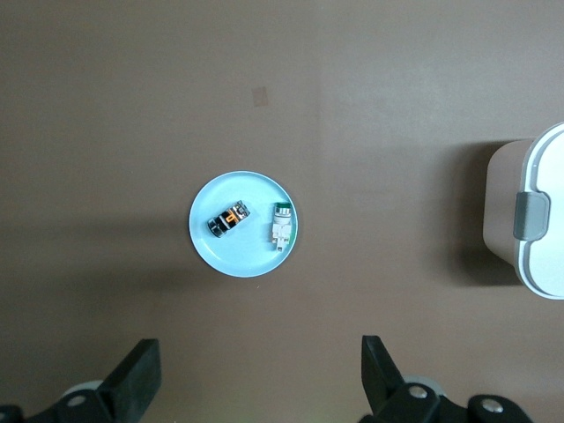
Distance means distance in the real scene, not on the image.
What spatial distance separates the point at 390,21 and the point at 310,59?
0.140 m

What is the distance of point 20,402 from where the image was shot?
0.666 meters

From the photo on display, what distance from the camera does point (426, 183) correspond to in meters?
0.585

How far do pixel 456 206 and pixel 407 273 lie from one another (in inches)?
5.72

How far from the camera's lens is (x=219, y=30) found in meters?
0.545

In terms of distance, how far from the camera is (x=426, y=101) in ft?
1.843

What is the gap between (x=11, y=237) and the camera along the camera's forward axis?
608 mm

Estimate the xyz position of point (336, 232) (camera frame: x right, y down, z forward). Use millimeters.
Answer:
(90, 30, 602)

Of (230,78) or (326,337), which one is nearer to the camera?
(230,78)

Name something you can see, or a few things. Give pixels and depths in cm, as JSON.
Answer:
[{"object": "large white box", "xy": [539, 265], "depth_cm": 44.8}, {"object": "light blue plate", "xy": [239, 261], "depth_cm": 60.9}, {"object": "orange switch", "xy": [227, 219], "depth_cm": 56.3}, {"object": "small white-and-green component", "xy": [280, 226], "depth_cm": 56.7}]

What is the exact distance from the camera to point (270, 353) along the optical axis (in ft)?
2.110

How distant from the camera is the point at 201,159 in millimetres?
582

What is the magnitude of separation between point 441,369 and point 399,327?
0.398ft

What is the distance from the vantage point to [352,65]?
1.814 ft

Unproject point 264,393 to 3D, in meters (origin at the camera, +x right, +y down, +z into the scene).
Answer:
(-0.039, 0.346, 0.658)

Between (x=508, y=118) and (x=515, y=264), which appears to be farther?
(x=508, y=118)

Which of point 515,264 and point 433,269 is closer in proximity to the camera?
point 515,264

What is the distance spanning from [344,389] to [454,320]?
0.245 m
